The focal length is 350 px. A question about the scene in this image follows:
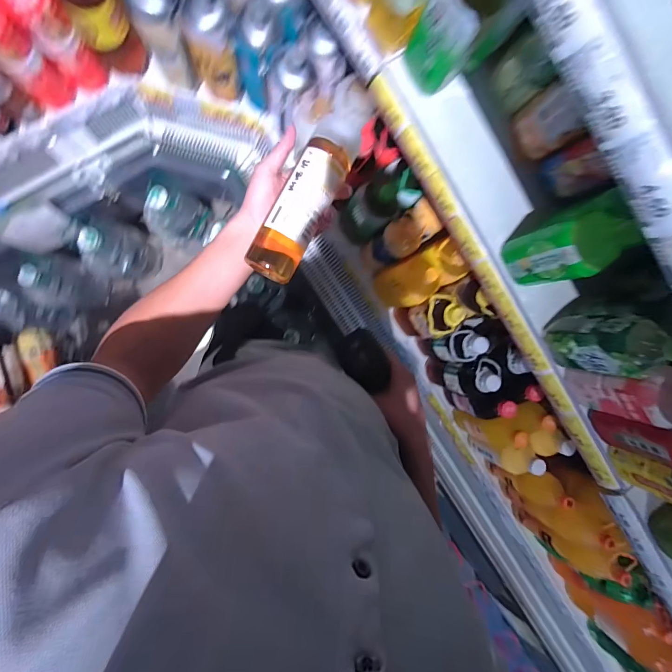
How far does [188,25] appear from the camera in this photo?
2.592 feet

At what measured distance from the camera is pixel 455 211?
66.2cm

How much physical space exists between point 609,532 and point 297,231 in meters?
1.080

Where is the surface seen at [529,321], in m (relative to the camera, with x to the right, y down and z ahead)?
(0.368, -0.028, 0.674)

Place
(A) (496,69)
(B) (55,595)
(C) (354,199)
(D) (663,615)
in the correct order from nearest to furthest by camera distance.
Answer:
(B) (55,595)
(A) (496,69)
(C) (354,199)
(D) (663,615)

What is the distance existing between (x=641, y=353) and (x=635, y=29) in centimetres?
39.3

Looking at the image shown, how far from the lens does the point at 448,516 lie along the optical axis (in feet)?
4.386

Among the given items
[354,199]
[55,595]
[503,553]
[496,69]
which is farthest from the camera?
[503,553]

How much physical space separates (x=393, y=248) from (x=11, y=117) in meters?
1.031

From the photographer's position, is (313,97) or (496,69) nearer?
(496,69)

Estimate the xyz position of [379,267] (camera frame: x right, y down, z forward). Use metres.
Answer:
(0.129, -0.200, 1.040)

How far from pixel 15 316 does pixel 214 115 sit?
2.982ft

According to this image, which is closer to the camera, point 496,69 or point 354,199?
point 496,69

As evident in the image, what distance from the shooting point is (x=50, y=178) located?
0.974m

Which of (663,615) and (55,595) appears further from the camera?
(663,615)

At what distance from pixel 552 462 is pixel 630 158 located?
3.132 feet

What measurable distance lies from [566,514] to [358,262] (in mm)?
863

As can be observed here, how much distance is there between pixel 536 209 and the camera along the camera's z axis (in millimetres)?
672

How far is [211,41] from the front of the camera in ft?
2.655

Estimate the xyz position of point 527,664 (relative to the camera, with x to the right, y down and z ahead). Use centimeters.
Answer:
(74.9, 128.1, 139.0)

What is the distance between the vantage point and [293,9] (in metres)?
0.810

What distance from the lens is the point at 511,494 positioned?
1.151 m

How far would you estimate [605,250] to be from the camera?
0.493 m
